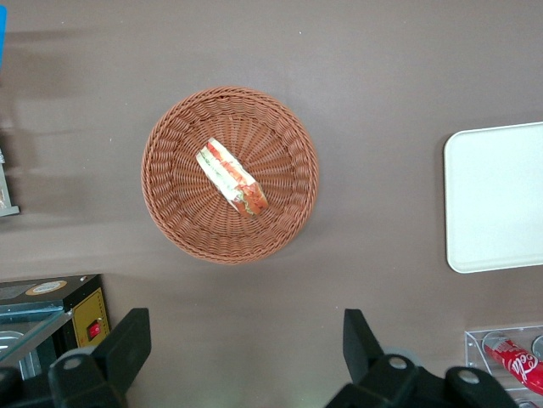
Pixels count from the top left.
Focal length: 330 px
Please report the distance between the lens and the surface at (345, 325). I need it in centimeters. A rough figure will do. Answer in a sentence.
Its depth is about 14 cm.
Please report the distance between the lens and the surface at (271, 320). I need it in centimeters. A rough figure will do. Tell me briefly.
Somewhere near 65 cm.
Could you estimate how far the surface at (360, 286) is from the camera? I need it in centimeters. A rough figure will do. Tell me briefly.
Depth: 63 cm.
I want to know how far the surface at (403, 63) is from the camera. I need it in centimeters. A rough figure will do. Tell me briefly.
Roughly 57 cm.
How much is the distance from the surface at (360, 286) to the surface at (345, 325)? I need it in centimeters. A rough figure will do. Answer in a sentence.
I get 52 cm.
